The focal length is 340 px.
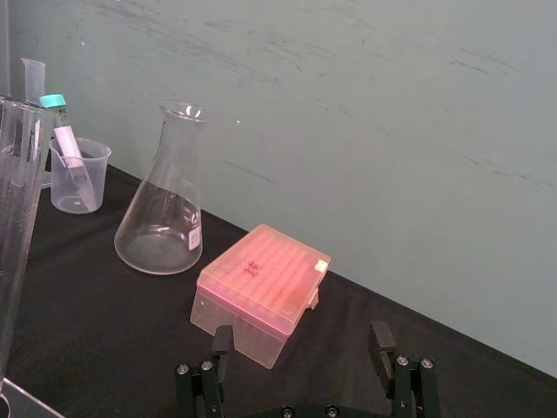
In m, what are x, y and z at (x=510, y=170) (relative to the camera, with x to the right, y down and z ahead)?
(0.370, -0.072, 0.550)

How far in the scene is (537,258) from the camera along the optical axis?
0.580 meters

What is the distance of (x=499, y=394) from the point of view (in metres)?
0.342

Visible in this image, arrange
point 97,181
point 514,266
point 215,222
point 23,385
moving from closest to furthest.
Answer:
1. point 23,385
2. point 97,181
3. point 215,222
4. point 514,266

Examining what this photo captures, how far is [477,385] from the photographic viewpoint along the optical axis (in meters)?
0.342

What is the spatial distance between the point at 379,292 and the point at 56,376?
1.944ft

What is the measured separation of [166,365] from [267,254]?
0.122 m

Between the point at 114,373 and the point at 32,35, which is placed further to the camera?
the point at 32,35

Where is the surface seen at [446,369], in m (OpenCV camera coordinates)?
(0.168, 0.158, 0.347)

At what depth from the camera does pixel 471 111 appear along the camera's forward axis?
54.2cm

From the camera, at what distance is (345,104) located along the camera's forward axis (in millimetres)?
602

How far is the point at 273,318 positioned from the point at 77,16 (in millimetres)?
815

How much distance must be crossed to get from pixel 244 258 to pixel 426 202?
43.0 centimetres

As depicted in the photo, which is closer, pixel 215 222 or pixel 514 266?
pixel 215 222

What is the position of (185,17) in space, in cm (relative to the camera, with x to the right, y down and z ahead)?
(-18.3, -37.6, 64.9)

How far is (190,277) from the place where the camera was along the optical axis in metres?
0.338

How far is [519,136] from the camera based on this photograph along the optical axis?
0.532m

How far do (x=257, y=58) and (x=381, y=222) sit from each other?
1.255 feet

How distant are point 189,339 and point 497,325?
0.613 meters

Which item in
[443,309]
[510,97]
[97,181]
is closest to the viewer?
[97,181]

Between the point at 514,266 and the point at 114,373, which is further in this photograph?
the point at 514,266

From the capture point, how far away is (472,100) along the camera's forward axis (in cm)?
53.7

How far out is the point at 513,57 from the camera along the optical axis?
50.3cm
